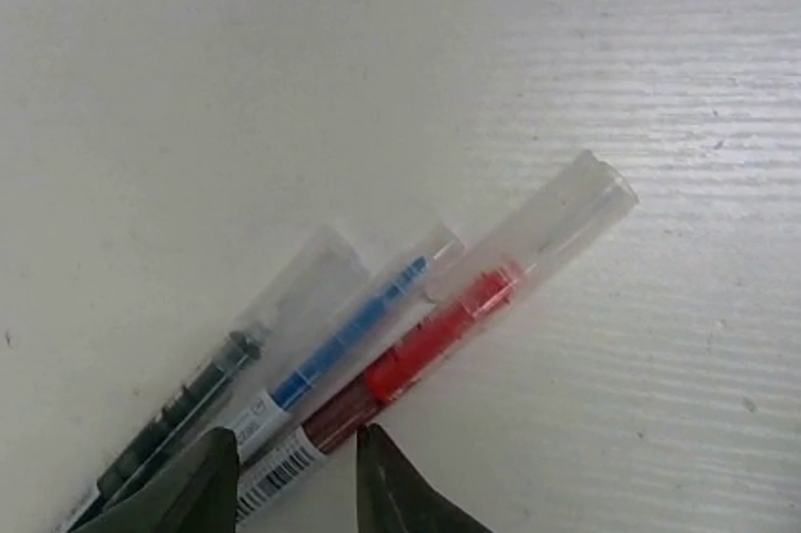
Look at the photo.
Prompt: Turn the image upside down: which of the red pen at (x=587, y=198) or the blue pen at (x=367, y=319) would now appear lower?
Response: the red pen

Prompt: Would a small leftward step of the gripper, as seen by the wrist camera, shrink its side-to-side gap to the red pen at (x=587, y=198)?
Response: no

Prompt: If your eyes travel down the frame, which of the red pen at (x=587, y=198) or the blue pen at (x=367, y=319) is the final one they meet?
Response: the blue pen

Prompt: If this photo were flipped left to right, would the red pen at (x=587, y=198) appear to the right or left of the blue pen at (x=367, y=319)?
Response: left

